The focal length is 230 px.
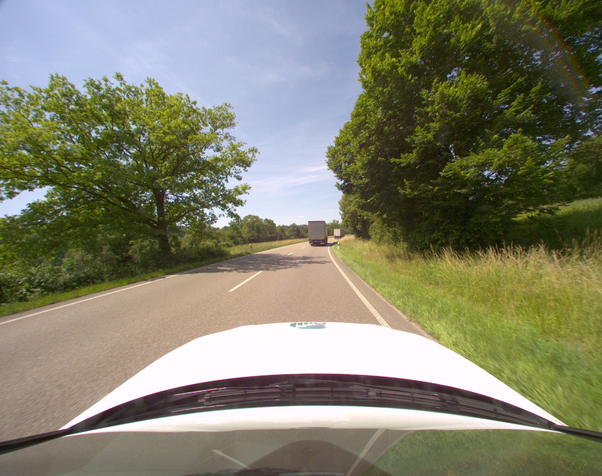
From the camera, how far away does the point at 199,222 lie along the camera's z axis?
70.2ft

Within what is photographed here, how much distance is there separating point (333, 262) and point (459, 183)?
744 cm

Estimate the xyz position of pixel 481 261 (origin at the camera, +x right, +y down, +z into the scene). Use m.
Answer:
(4.59, 0.63, 5.86)

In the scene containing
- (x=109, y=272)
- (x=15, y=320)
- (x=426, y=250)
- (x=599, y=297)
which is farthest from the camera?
(x=426, y=250)

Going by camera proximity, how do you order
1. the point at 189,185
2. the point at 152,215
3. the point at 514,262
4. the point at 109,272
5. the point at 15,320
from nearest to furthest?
the point at 15,320
the point at 514,262
the point at 109,272
the point at 152,215
the point at 189,185

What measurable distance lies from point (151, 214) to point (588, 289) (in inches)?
648

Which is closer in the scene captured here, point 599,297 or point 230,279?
point 599,297

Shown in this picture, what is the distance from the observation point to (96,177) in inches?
453

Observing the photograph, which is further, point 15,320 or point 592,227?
point 592,227

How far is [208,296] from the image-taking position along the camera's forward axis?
5914 millimetres

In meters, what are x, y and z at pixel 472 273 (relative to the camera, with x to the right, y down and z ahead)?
(4.40, 0.95, 5.92)

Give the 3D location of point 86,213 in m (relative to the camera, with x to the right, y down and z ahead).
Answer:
(-16.50, -1.69, 16.96)

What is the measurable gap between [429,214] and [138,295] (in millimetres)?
12780

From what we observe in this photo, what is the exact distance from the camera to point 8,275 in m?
6.67

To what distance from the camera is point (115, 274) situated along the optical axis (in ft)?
34.4

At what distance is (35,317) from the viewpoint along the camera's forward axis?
4.59m

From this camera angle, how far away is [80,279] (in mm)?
8607

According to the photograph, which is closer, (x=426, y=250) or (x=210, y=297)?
(x=210, y=297)

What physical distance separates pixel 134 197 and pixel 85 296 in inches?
452

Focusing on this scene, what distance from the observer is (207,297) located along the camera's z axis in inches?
231

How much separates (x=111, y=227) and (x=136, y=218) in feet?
5.00

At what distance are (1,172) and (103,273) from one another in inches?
209

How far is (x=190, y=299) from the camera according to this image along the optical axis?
574 cm
